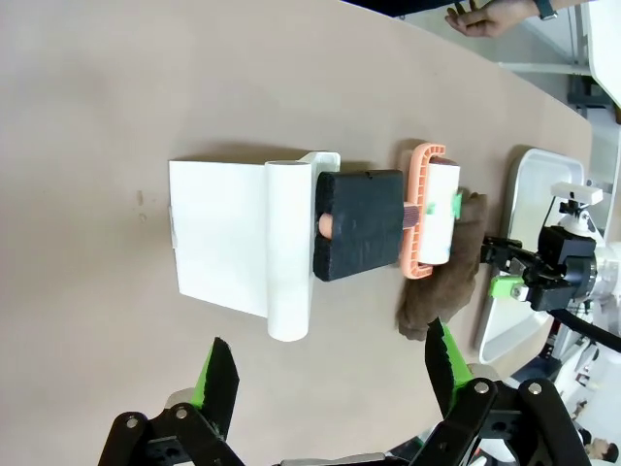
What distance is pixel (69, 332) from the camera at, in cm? ~22.1 cm
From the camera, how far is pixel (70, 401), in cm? ~23.3 cm
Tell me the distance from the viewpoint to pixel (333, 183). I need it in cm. ~22.8 cm
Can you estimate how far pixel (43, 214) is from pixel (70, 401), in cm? ~16.5 cm
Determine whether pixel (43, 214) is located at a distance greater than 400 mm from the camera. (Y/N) N
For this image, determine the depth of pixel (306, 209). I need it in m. ~0.191 m
